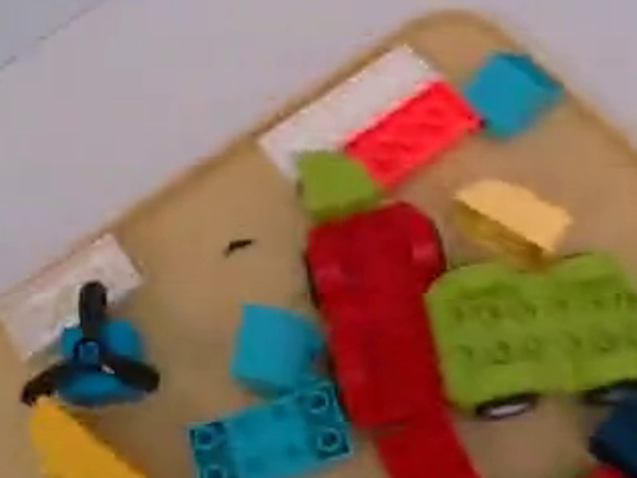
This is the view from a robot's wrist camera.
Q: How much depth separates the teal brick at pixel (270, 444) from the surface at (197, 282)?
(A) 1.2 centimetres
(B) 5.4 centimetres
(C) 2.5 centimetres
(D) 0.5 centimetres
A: B
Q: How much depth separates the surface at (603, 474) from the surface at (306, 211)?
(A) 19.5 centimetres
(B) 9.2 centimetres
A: B
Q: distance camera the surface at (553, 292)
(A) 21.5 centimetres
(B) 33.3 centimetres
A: B
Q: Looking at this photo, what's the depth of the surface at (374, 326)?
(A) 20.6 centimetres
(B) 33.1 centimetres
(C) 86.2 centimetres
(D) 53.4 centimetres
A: B
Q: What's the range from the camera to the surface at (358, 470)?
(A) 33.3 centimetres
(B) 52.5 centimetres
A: A
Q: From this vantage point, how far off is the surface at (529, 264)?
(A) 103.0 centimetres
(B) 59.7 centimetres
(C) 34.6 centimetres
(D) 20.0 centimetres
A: C
